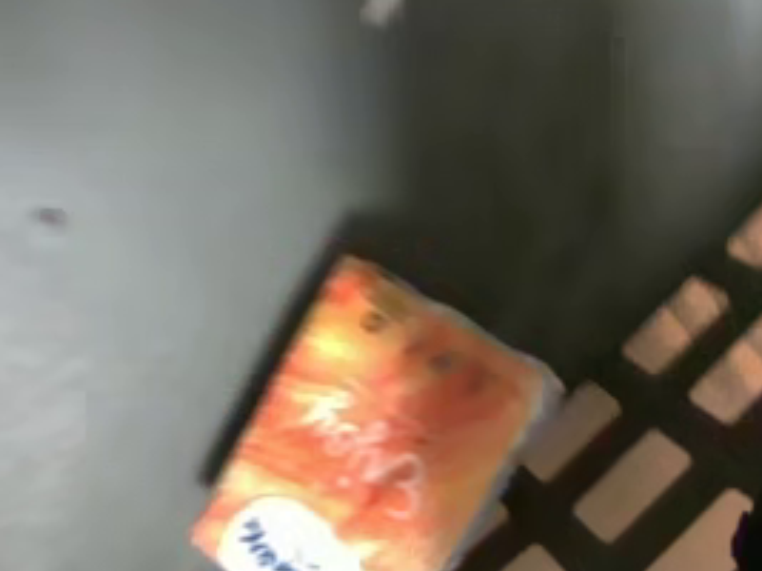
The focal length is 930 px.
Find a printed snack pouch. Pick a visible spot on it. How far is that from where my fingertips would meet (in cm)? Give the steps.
Where the fingertips would meet: at (266, 532), depth ≈ 9.5 cm
Printed snack pouch: at (398, 412), depth ≈ 19.0 cm
Forward = object depth - fingertip depth = 19.0 - 9.5 = 9.5 cm
Right of the fingertips ≈ 2.6 cm
Down from the fingertips ≈ 0.9 cm
Straight-line distance = √(forward² + right² + down²) = √(9.5² + 2.6² + 0.9²) = 9.9 cm
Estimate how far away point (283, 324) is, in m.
0.222
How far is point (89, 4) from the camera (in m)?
0.197
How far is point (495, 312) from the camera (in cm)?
23.4
